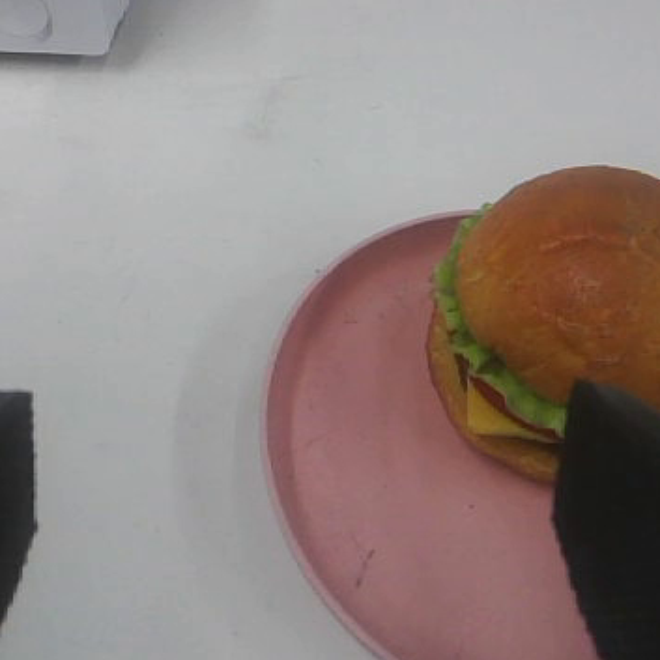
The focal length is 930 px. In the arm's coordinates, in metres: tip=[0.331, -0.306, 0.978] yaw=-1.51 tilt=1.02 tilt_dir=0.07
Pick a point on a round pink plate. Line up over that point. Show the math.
Round pink plate: at (373, 511)
Going straight down, the gripper lands: below the picture
Error right in the picture ≈ 0.033 m
Error up in the picture ≈ 0.081 m
Picture right, in the arm's axes = (cos(yaw), sin(yaw)) = (cos(-1.51), sin(-1.51)) = (0.061, -0.998)
Picture up, in the arm's axes = (-sin(yaw), cos(yaw)) = (0.998, 0.061)
Move = error right × picture right + error up × picture up = 0.033 × (0.061, -0.998) + 0.081 × (0.998, 0.061) = (0.083, -0.028) m
Goal = tip + move = (0.331, -0.306) + (0.083, -0.028) = (0.414, -0.334) m
Distance to move = √(0.083² + (-0.028)²) = 0.088 m
Already lined up (within 0.02 m)? 0.088 ≥ 0.02, so no
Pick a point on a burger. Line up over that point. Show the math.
Burger: at (597, 301)
Going straight down, the gripper lands: below the picture
Error right in the picture ≈ 0.102 m
Error up in the picture ≈ 0.118 m
Picture right, in the arm's axes = (cos(yaw), sin(yaw)) = (cos(-1.51), sin(-1.51)) = (0.061, -0.998)
Picture up, in the arm's axes = (-sin(yaw), cos(yaw)) = (0.998, 0.061)
Move = error right × picture right + error up × picture up = 0.102 × (0.061, -0.998) + 0.118 × (0.998, 0.061) = (0.124, -0.095) m
Goal = tip + move = (0.331, -0.306) + (0.124, -0.095) = (0.455, -0.401) m
Distance to move = √(0.124² + (-0.095)²) = 0.156 m
Already lined up (within 0.02 m)? 0.156 ≥ 0.02, so no
